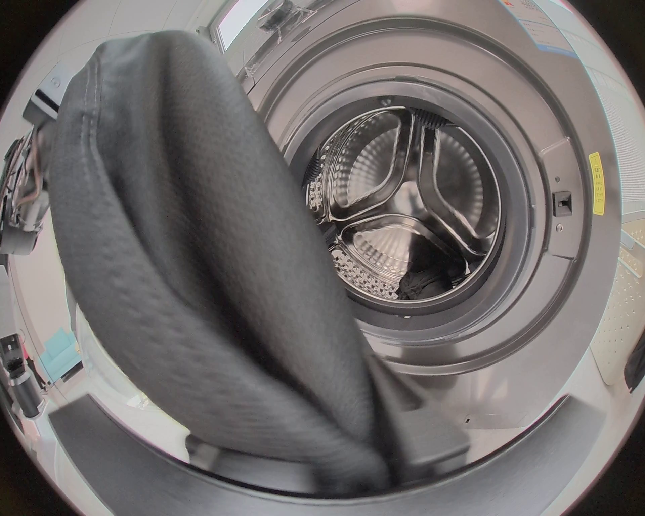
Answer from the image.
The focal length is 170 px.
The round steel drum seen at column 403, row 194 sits 15.7in from the camera.
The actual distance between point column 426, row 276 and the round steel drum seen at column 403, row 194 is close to 8.2in.
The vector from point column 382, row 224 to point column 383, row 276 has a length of 6.2in.
